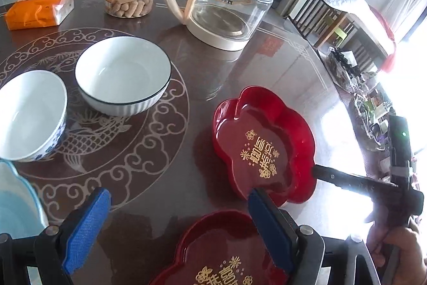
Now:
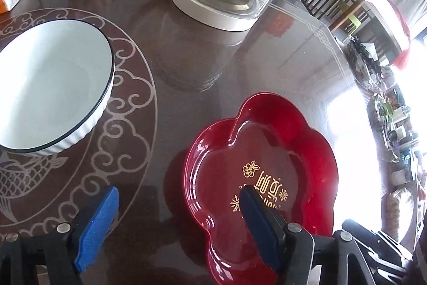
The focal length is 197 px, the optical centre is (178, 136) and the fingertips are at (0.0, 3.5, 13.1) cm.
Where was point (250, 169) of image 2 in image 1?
[250, 134]
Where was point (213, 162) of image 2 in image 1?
[226, 129]
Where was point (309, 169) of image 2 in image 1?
[292, 135]
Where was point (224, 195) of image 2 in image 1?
[235, 149]
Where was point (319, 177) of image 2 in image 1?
[299, 140]
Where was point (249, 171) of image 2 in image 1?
[250, 136]
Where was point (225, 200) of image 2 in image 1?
[237, 152]
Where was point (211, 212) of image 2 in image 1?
[228, 158]
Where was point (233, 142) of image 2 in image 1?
[238, 118]
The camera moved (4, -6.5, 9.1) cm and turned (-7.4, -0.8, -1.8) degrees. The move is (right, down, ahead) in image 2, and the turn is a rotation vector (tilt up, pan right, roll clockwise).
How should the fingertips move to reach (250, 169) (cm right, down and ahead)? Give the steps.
Match in image 1: (250, 134)
Lens distortion: small
Without the rotation = (250, 134) rotated by (7.4, 0.8, 1.8) degrees = (254, 111)
Disparity in y = 111 − 169 = -58 px
Pixels from centre = 111 − 136 = -25 px
Depth = (focal length × move down − pixels from centre × move ahead) / disparity = (197 × (-6.5) − (-25) × 9.1) / (-58) = (-1280.5 − (-227.5)) / (-58) = -1053 / (-58) = 18.2 cm
Right of the camera ≈ 7.0 cm
Down from the camera ≈ 3.2 cm
From the fingertips = (right, down, depth) − fingertips = (7.0, 3.2, 18.2) − (0.0, 3.5, 13.1) = (7.0, -0.3, 5.1) cm
Is that point where the fingertips would close? no
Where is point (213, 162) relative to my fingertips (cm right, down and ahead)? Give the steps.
Match in image 1: (226, 129)
Lens distortion: small
Without the rotation = (226, 129) rotated by (7.4, 0.8, 1.8) degrees = (230, 105)
Disparity in y = 105 − 162 = -57 px
Pixels from centre = 105 − 136 = -31 px
Depth = (focal length × move down − pixels from centre × move ahead) / disparity = (197 × (-6.5) − (-31) × 9.1) / (-57) = (-1280.5 − (-282.1)) / (-57) = -998.4 / (-57) = 17.5 cm
Right of the camera = (x − centre x) × depth / focal length = (213 − 178) × 17.5 / 197 = 3.1 cm
Down from the camera = (y − centre y) × depth / focal length = (162 − 136) × 17.5 / 197 = 2.3 cm
From the fingertips = (right, down, depth) − fingertips = (3.1, 2.3, 17.5) − (0.0, 3.5, 13.1) = (3.1, -1.2, 4.4) cm
Is that point where the fingertips would close? no
